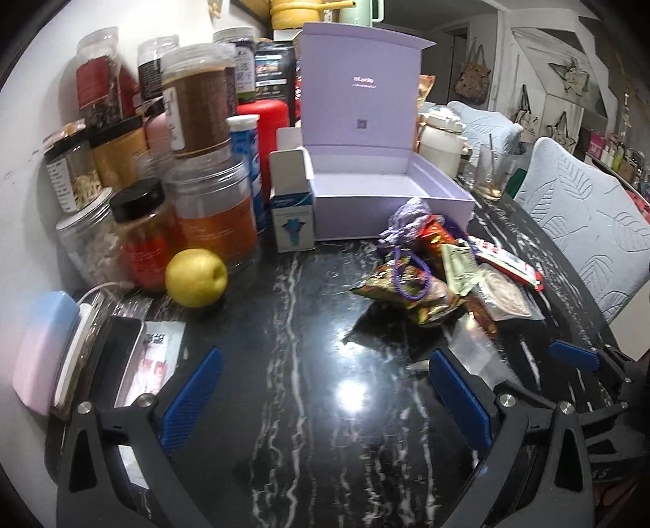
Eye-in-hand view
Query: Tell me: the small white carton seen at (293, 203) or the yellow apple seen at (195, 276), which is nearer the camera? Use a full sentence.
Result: Looking at the small white carton seen at (293, 203) and the yellow apple seen at (195, 276), what sits nearer the lens is the yellow apple.
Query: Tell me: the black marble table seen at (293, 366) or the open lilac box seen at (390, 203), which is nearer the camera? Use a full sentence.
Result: Looking at the black marble table seen at (293, 366) and the open lilac box seen at (390, 203), what sits nearer the lens is the black marble table.
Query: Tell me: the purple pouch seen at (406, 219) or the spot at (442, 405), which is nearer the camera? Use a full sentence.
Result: Looking at the purple pouch seen at (406, 219) and the spot at (442, 405), what sits nearer the lens is the spot at (442, 405).
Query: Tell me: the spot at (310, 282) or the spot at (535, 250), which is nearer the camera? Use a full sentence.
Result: Looking at the spot at (310, 282) and the spot at (535, 250), what sits nearer the lens is the spot at (310, 282).
